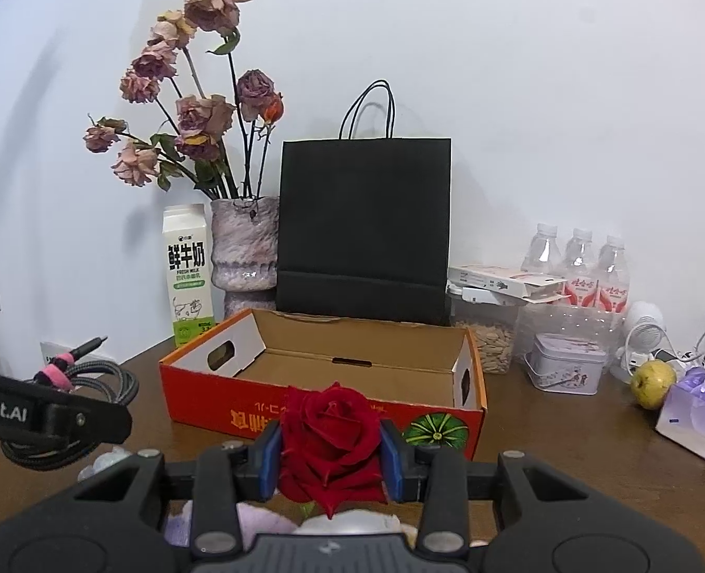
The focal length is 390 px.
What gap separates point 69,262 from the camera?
865 millimetres

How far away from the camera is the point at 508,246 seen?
59.0 cm

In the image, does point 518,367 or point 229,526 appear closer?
point 229,526

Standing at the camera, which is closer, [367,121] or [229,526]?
[229,526]

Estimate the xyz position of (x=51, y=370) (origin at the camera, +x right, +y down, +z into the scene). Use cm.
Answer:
(-18.1, 4.4, 17.8)

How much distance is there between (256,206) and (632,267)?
0.616 metres

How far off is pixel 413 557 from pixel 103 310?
3.413 ft

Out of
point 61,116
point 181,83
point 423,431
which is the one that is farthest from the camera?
point 61,116

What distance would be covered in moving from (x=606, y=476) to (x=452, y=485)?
35.1 cm

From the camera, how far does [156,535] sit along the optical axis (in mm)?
48

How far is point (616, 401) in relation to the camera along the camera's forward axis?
1.444 feet

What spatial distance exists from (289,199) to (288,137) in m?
0.162

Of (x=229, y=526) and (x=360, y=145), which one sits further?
(x=360, y=145)

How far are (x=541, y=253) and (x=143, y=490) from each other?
1.974 feet

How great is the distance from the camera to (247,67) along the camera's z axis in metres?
0.635

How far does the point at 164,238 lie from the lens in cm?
55.0

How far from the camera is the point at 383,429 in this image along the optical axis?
121 mm

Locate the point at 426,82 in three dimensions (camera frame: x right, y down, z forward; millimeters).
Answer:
(123, -339, 568)

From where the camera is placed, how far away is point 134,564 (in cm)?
4.0

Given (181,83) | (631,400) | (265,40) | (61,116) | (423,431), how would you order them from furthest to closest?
(61,116) > (181,83) > (265,40) > (631,400) > (423,431)

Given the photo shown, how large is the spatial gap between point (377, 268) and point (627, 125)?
0.500 metres

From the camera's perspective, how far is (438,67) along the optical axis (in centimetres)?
55.7

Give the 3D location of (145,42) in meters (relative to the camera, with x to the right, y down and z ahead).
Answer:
(-0.462, -0.591, 0.677)
